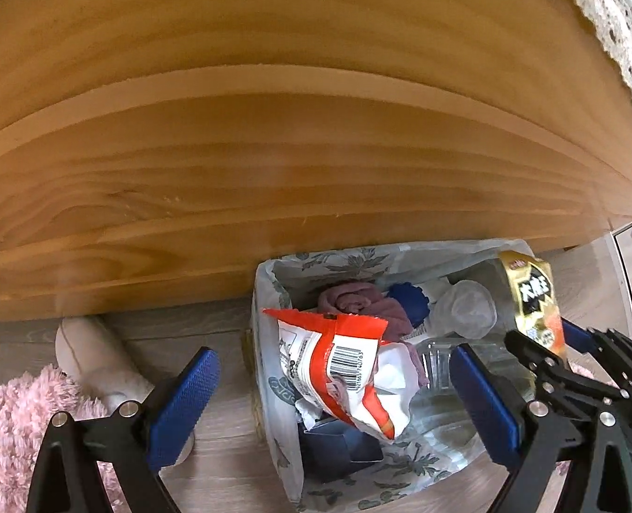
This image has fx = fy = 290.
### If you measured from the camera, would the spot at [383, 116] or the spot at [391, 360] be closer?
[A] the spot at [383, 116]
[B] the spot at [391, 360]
[A] the spot at [383, 116]

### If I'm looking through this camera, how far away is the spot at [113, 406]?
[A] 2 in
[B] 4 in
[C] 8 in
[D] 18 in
[C] 8 in

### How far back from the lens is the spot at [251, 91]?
3 in

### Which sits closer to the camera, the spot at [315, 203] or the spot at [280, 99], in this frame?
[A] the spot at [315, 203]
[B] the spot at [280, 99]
[B] the spot at [280, 99]

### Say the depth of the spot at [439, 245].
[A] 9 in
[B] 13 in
[A] 9 in

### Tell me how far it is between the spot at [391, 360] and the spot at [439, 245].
4 in

